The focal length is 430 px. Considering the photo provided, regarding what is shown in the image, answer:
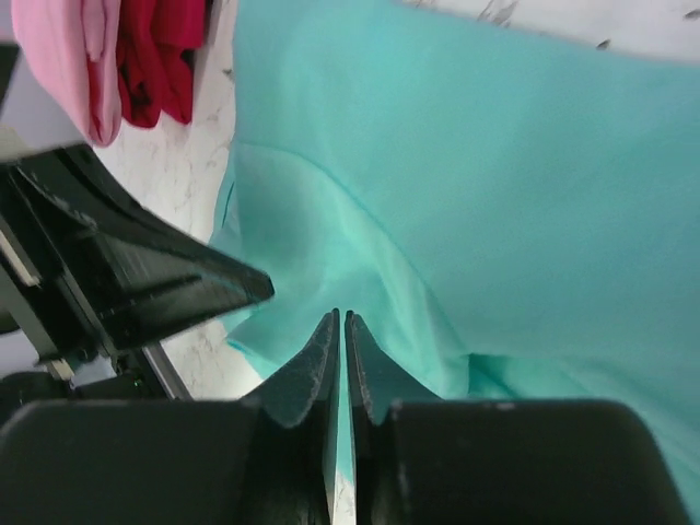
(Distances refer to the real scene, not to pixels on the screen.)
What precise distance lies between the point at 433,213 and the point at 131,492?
165mm

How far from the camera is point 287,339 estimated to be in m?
0.253

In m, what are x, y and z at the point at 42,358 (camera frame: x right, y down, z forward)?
(-0.137, 0.042, 0.189)

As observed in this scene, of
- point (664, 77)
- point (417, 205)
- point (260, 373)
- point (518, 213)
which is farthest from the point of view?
point (260, 373)

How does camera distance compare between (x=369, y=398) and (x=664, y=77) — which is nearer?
(x=369, y=398)

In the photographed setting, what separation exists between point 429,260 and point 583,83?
8.5 centimetres

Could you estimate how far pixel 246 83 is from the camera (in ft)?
0.795

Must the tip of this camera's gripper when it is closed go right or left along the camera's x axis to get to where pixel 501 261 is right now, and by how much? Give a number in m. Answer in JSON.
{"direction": "right", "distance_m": 0.061}

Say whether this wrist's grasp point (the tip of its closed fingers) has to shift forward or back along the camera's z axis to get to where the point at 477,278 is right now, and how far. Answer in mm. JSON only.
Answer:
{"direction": "forward", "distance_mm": 23}

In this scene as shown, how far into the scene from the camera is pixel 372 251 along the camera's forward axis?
201 millimetres

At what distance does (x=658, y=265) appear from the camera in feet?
0.435

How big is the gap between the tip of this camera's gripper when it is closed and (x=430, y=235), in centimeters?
6.0

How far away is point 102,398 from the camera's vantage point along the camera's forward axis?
0.415 m

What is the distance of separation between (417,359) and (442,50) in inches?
5.17

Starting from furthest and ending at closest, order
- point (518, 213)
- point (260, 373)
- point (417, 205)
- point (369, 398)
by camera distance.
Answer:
point (260, 373)
point (417, 205)
point (518, 213)
point (369, 398)

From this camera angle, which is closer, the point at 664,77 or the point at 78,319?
the point at 664,77

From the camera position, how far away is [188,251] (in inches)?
8.09

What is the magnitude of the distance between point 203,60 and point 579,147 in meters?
0.279

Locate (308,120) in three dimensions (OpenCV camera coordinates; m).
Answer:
(-0.020, -0.073, 0.219)

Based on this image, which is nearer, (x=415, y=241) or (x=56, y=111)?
(x=415, y=241)

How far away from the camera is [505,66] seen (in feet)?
0.523

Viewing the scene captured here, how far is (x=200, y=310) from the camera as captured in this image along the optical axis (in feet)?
0.703

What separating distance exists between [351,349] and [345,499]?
0.136ft

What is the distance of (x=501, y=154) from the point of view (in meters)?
0.162

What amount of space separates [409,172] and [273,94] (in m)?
0.096

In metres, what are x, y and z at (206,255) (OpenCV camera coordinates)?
(-0.069, -0.004, 0.209)

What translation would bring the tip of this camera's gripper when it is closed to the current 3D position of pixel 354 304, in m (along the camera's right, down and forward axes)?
(0.005, 0.000, 0.070)
